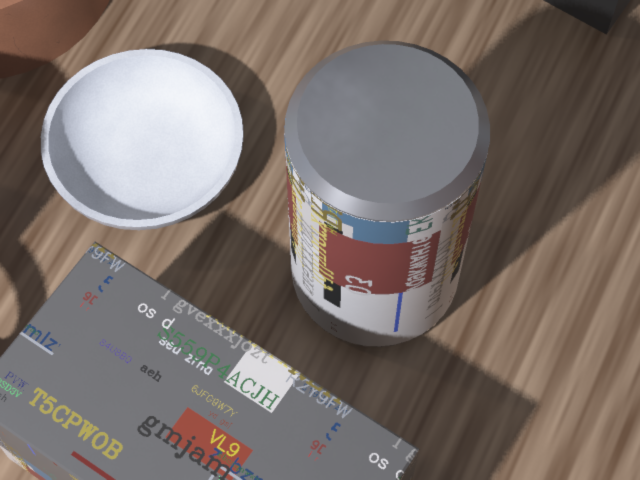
As far as I can tell, the bowl near (142, 139) is 0.573 metres from the camera.
For pixel (197, 347) versus pixel (19, 39), the deeper object is pixel (19, 39).
The real-world distance between the can near (382, 188) and the bowl near (142, 139) is approximately 0.171 metres.
Between pixel (197, 300) and pixel (19, 39), the distance is 0.132 metres.
Of the two, pixel (197, 300) and pixel (242, 401), the one nearest the camera is pixel (242, 401).
The can near (382, 188) has a depth from the camera of 0.431 metres.
Looking through the camera, pixel (39, 345) is about 0.464 metres away.
